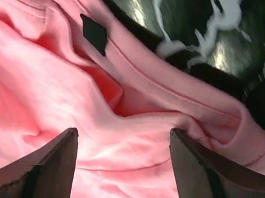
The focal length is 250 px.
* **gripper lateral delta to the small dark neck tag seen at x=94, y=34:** left: 0.5 inches
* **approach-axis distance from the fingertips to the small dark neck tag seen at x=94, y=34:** 0.9 inches
